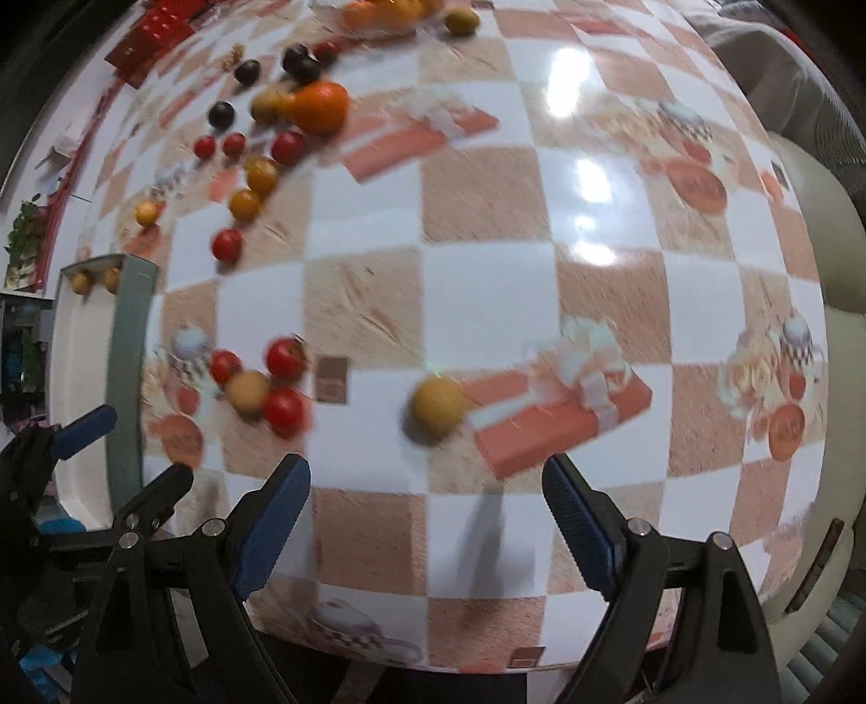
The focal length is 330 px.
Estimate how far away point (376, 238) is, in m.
0.166
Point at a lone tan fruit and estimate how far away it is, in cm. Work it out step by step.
Pixel: (435, 406)
Edge pixels: (417, 384), (458, 425)
Apparent size = sqrt((458 - 417)^2 + (425 - 384)^2) = 58 px
Actual size ≈ 2.5 cm
Distance from the camera = focal length * actual size / apparent size = 330 * 2.5 / 58 = 14.2 cm
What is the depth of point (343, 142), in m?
0.171
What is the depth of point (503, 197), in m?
0.156
